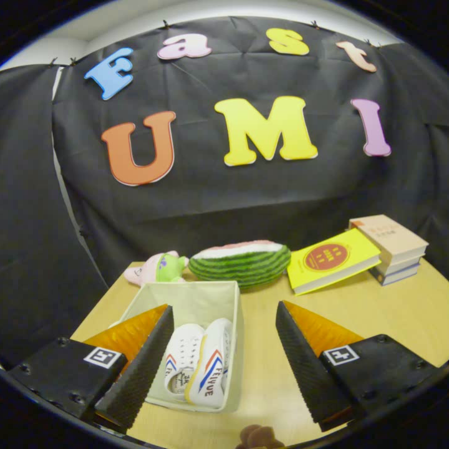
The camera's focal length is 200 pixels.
Question: Suppose the green striped watermelon plush toy and the yellow book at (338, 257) swapped positions. From the camera's view, which side of the green striped watermelon plush toy would the yellow book sit on, left or right?
Answer: Left

Question: If the photo were rotated 180 degrees, which side would the yellow book end up on, left or right?
Answer: Left

